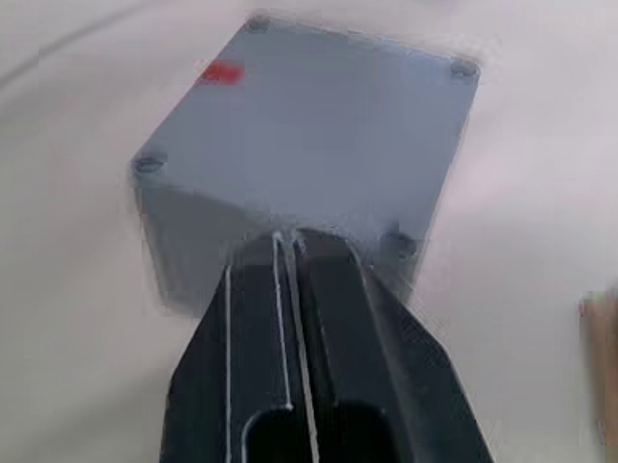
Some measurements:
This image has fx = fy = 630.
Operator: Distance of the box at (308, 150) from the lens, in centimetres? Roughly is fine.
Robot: About 14 centimetres from the camera.
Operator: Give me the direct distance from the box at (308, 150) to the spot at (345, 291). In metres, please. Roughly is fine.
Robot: Approximately 0.06 metres.
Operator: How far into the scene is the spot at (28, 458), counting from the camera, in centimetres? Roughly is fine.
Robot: Its depth is about 14 centimetres.
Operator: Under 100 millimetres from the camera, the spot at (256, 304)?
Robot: yes
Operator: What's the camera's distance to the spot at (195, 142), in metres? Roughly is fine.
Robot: 0.14 metres or so.
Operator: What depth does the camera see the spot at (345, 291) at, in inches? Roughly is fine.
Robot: I'd estimate 3 inches.
